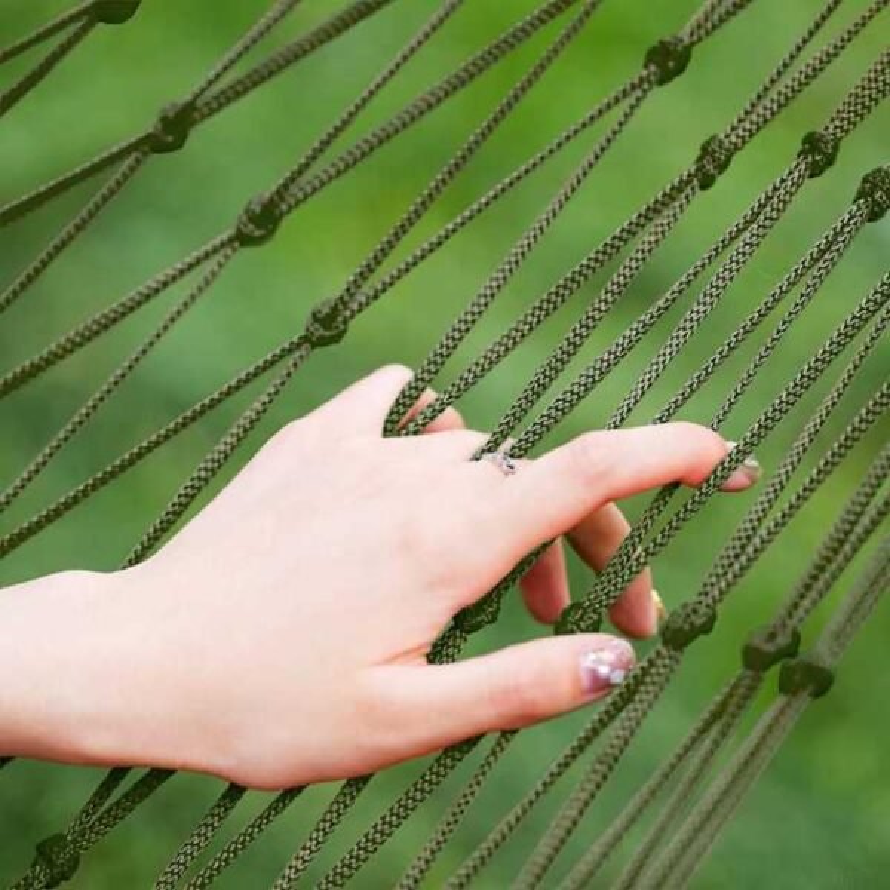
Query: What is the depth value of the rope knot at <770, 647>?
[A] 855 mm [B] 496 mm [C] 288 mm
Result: A
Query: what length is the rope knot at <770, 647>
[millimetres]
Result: 19 mm
